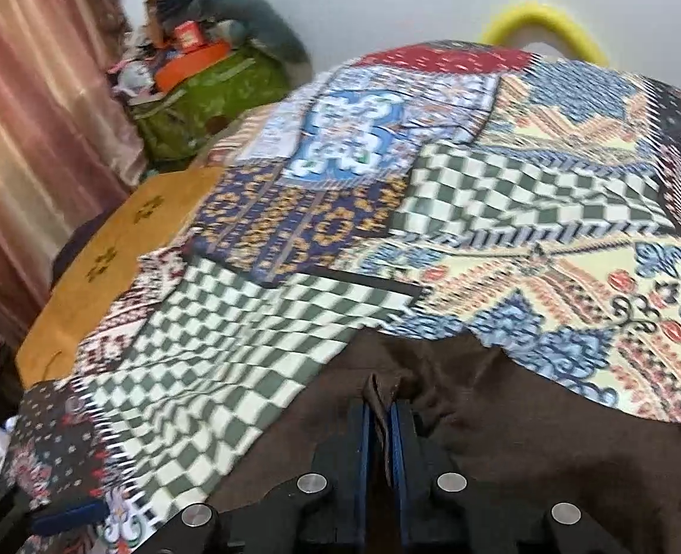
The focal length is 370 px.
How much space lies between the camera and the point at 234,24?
3.600 feet

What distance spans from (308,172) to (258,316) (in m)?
0.195

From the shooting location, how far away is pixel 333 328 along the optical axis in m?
0.200

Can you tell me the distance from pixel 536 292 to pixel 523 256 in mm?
34

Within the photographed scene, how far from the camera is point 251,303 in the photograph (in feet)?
1.083

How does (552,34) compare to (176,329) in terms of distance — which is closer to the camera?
(176,329)

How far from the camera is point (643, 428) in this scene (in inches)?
3.25

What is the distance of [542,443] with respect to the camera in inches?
3.71

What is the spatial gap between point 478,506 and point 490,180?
0.249 metres

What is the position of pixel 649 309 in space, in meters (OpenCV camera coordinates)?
(0.131, 0.009, 0.116)

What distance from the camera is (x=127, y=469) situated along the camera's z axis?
0.189 meters

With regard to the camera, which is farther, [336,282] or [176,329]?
[176,329]

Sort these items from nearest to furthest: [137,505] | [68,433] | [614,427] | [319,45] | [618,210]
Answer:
[614,427], [137,505], [618,210], [68,433], [319,45]

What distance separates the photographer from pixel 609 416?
0.093 meters

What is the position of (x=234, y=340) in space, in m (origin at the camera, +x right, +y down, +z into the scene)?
(-0.089, 0.050, 0.292)

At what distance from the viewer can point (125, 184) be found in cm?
139.5

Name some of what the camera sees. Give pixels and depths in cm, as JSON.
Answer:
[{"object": "dark brown garment", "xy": [593, 494], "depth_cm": 7.6}, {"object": "green bag", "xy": [201, 101], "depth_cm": 115.8}, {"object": "mustard-coloured cloth", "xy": [112, 262], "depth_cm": 54.4}]

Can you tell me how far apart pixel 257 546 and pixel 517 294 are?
16.6 centimetres
